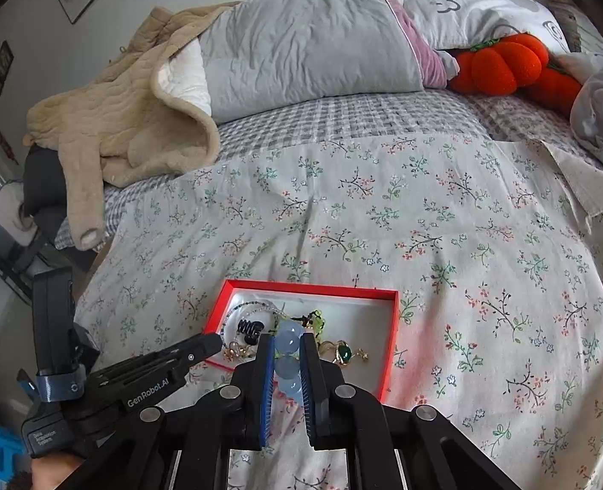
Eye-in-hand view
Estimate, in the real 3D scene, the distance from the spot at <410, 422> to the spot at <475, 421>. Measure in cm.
18.0

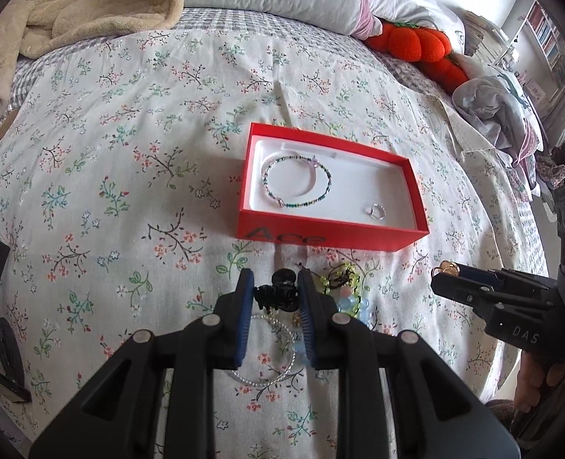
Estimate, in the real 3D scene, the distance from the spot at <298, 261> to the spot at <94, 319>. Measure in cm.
19.5

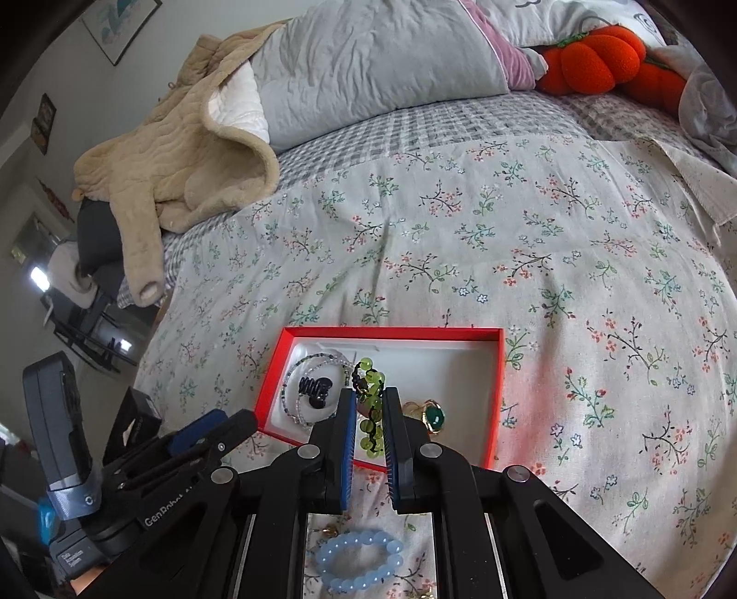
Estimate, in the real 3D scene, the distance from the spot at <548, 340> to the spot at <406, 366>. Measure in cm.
11.6

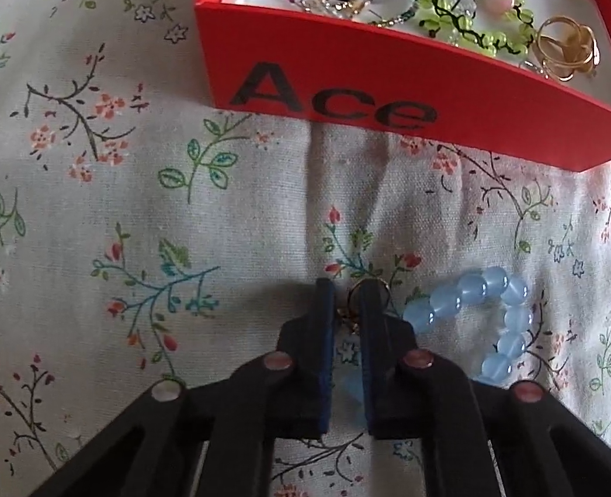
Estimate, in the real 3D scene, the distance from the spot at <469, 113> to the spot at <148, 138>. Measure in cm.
11.3

